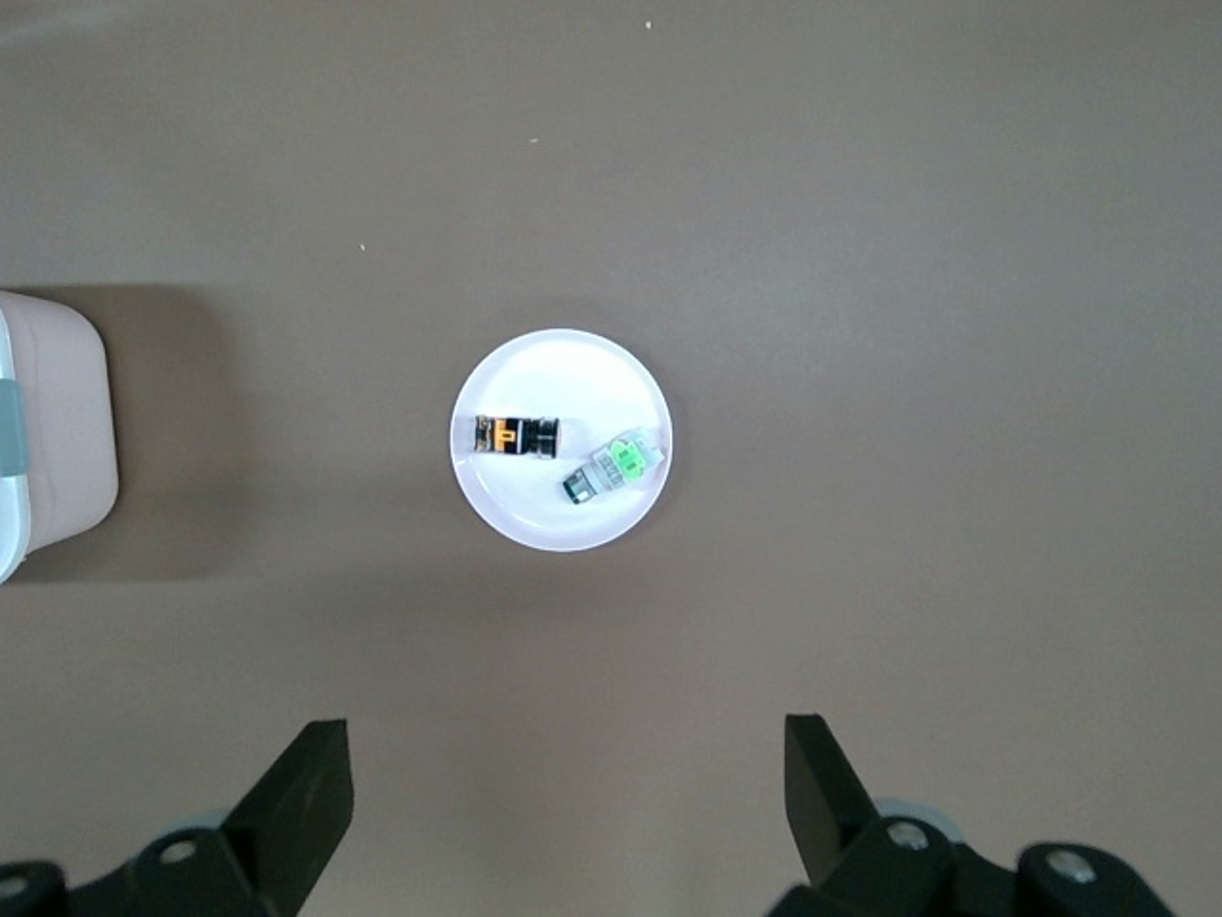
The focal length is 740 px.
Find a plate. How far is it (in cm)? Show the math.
Location: (552, 509)
Opposite edges: (449, 440), (673, 440)
Span in the image = 673 - 449 = 224 px
Real span ≈ 18.6 cm
Distance = focal length · real span / span in the image = 740 · 18.6 / 224 = 61.4 cm
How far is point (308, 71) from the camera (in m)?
0.602
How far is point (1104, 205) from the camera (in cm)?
59.4
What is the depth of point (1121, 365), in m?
0.606
